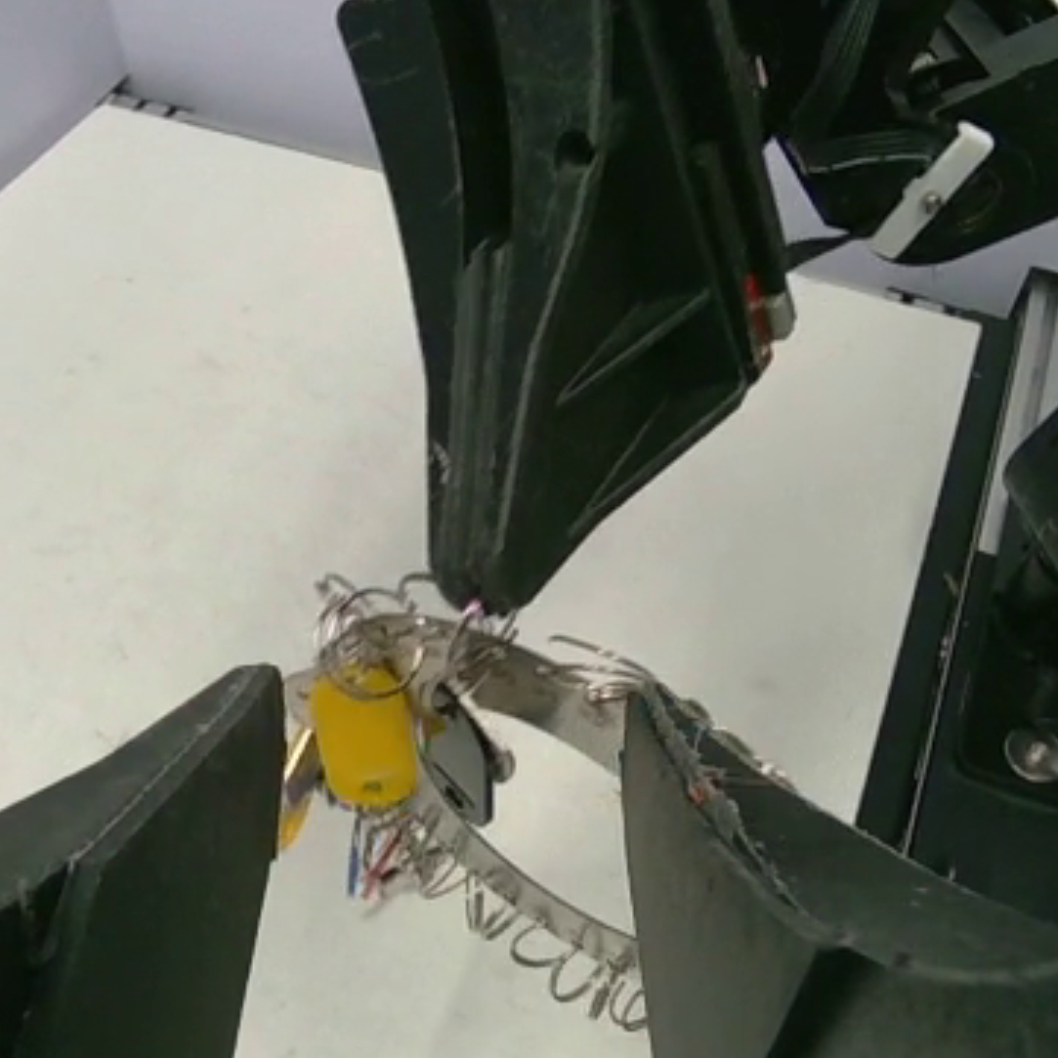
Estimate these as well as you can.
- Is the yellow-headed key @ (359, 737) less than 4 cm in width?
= Yep.
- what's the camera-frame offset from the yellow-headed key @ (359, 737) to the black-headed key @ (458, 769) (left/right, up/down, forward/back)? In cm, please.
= 1.8 right; 0.8 down; 1.2 forward
